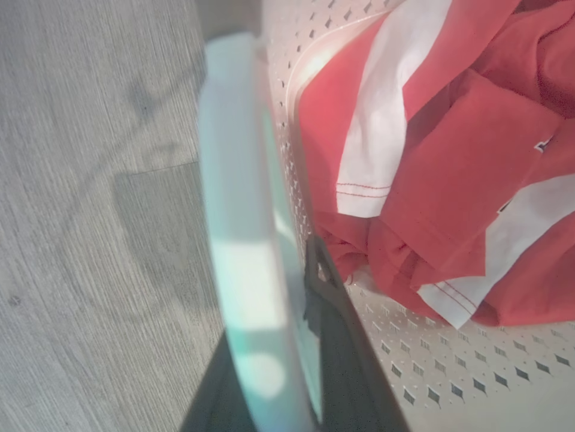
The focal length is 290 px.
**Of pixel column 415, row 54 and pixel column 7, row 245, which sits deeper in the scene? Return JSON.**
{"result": "pixel column 7, row 245"}

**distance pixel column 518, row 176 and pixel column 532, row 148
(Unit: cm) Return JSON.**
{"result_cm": 1.4}

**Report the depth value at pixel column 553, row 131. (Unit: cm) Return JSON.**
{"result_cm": 12.2}

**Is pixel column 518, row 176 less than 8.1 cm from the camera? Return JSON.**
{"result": false}

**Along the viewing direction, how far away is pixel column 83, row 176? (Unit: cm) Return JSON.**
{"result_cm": 23.1}

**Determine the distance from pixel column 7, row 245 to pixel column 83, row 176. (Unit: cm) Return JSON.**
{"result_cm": 8.7}

